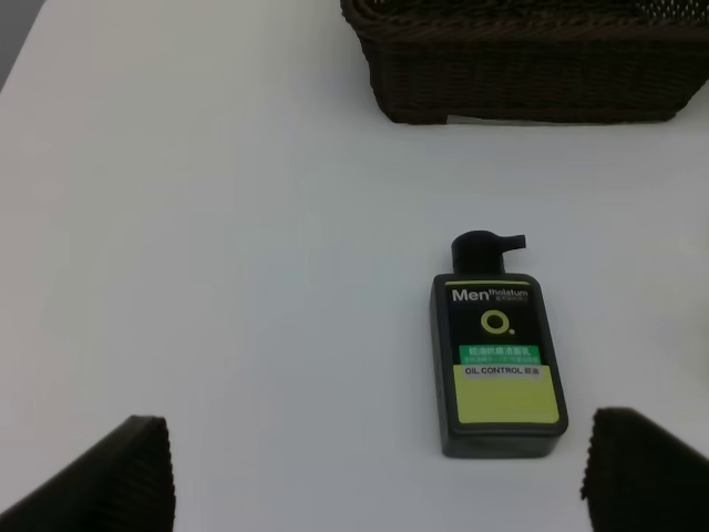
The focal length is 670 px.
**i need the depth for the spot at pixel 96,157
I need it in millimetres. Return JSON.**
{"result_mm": 521}

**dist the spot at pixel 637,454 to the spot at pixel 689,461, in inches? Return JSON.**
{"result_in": 0.3}

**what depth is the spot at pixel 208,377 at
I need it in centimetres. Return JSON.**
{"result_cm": 41.4}

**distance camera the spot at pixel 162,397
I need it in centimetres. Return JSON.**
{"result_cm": 40.6}

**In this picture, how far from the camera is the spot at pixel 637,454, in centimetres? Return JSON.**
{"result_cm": 10.3}

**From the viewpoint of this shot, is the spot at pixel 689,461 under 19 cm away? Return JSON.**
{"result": true}

